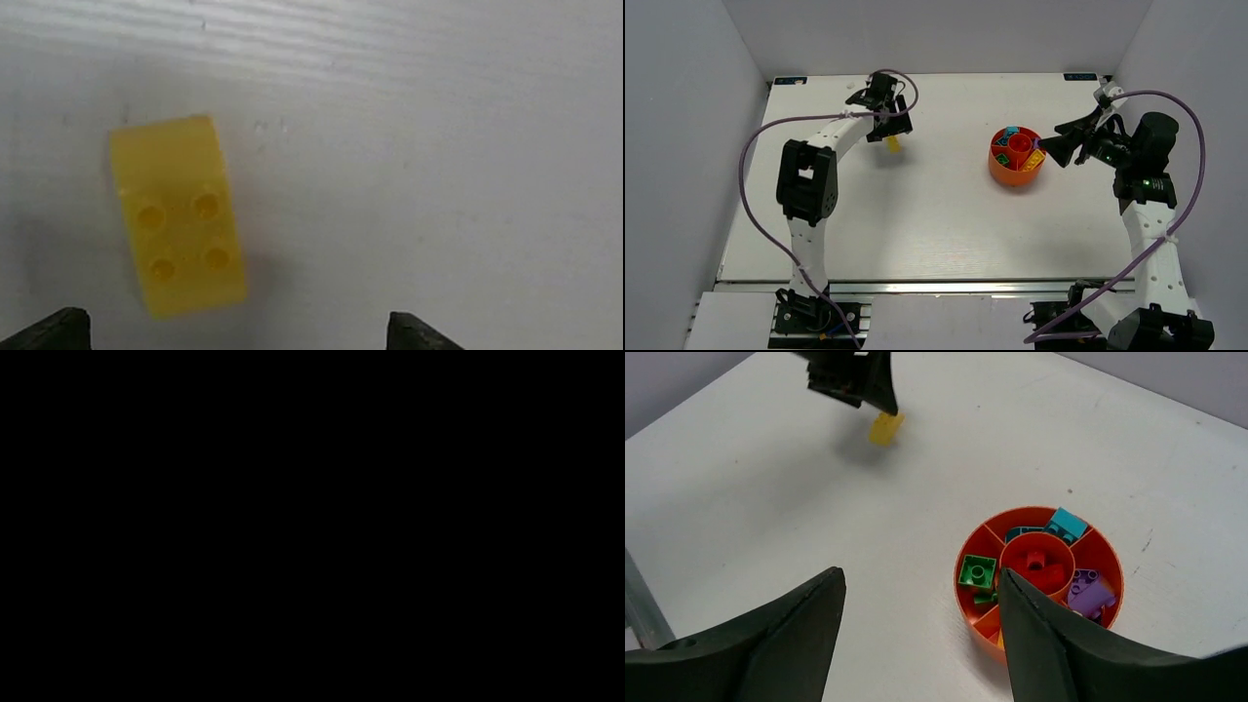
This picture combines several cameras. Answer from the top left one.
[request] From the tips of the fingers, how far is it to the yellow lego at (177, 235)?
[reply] around 40 mm
